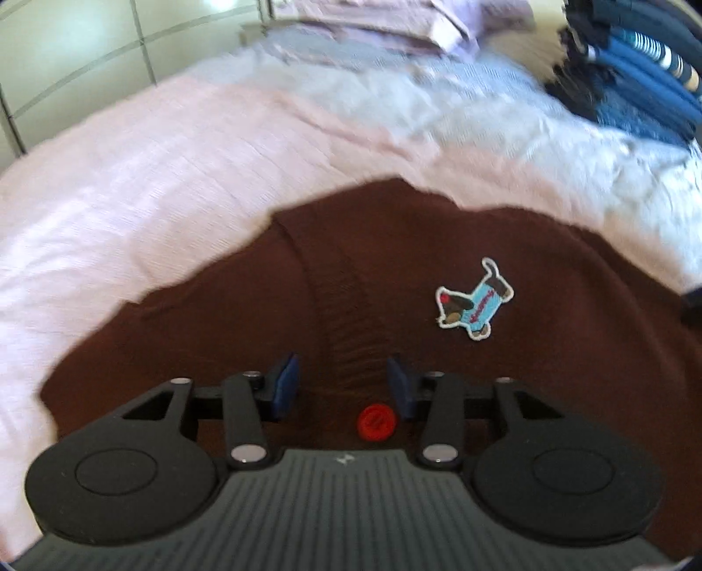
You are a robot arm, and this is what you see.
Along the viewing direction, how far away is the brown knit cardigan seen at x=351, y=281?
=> 206 millimetres
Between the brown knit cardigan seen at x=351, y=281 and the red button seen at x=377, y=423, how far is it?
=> 93 millimetres
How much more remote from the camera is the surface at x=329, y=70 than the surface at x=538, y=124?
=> 241 millimetres
